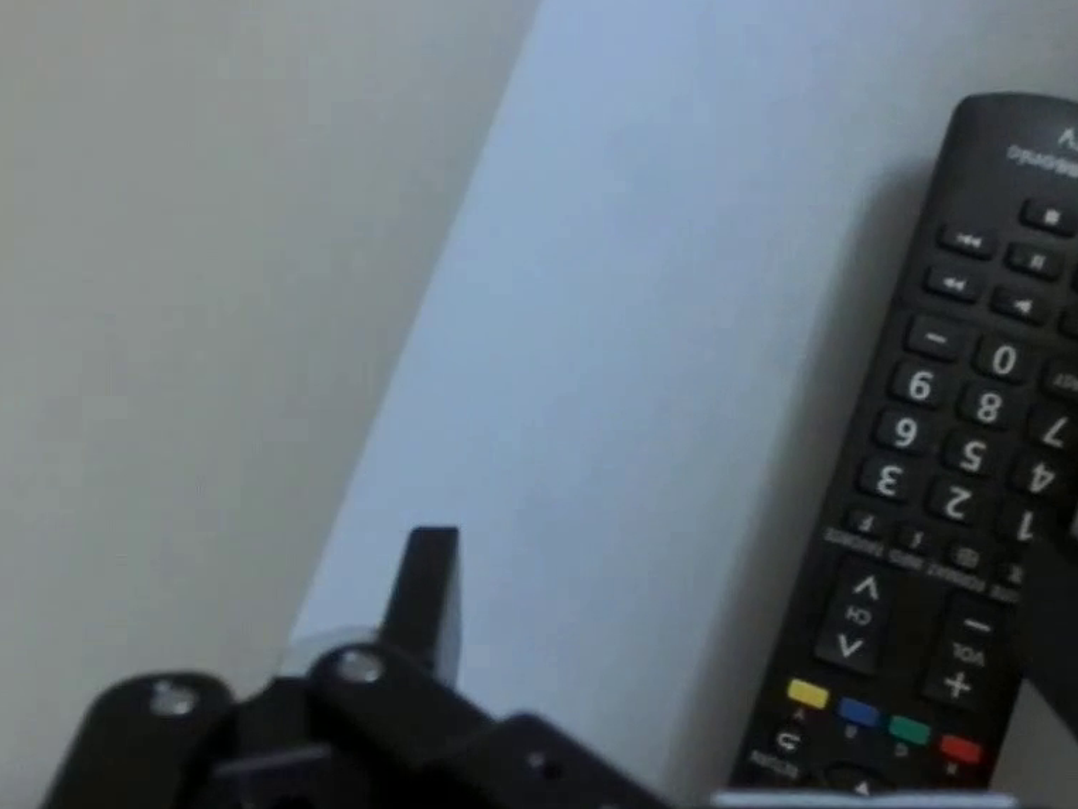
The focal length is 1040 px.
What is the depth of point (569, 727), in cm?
24.4
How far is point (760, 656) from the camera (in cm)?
24.2
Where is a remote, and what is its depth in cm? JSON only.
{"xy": [890, 688], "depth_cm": 21.1}
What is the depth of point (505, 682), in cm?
24.5
